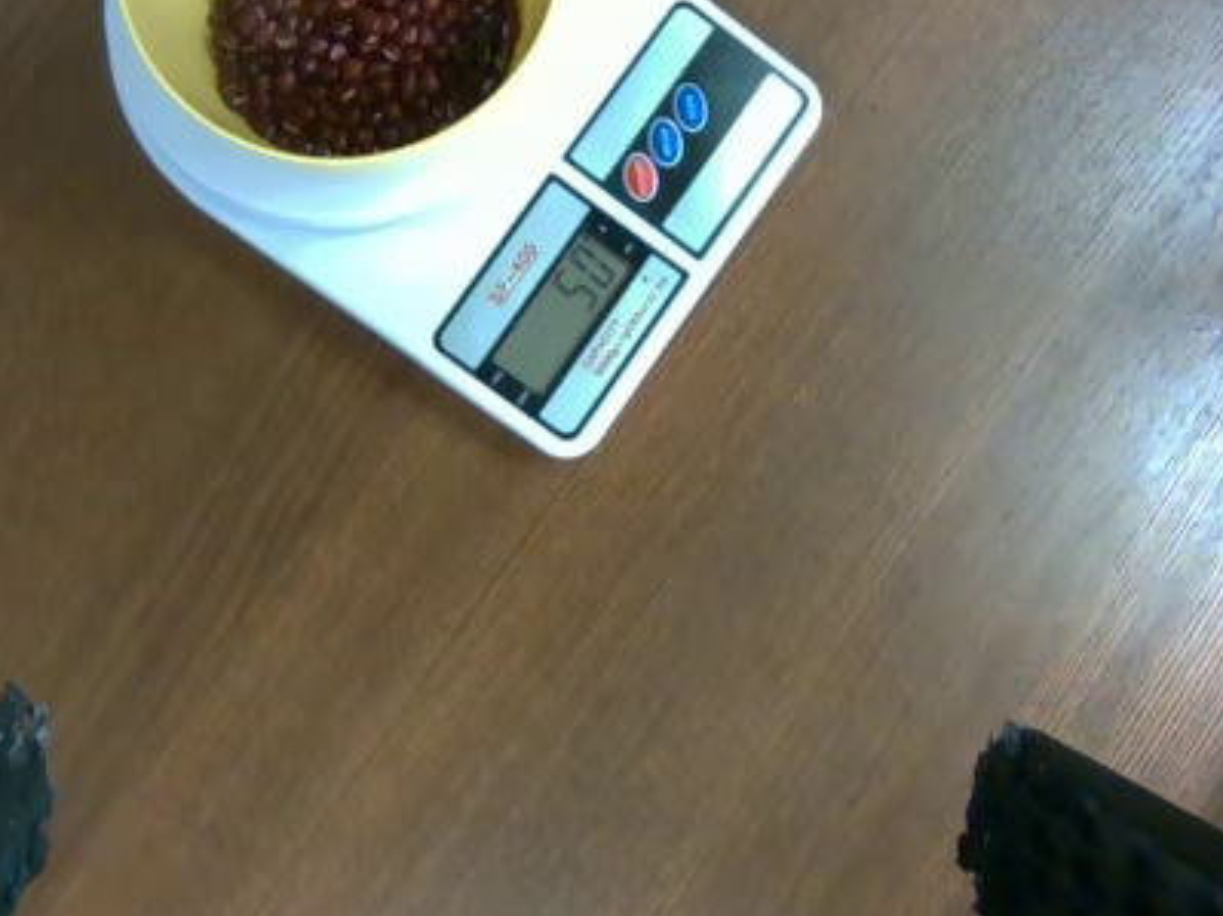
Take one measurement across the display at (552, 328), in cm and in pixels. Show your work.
Actual size ≈ 5.2 cm
Edge pixels: (516, 378), (609, 250)
Size in the image = √((609 − 516)² + (378 − 250)²) = 158 px
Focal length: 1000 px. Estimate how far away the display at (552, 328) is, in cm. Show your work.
Distance = focal length × actual size / size in the image = 1000 × 5.2 / 158 = 32.9 cm
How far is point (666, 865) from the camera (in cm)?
32.1
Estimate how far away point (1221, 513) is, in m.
0.334
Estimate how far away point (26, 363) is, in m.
0.335
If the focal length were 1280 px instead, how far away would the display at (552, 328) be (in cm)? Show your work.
Distance = focal length × actual size / size in the image = 1280 × 5.2 / 158 = 42.1 cm
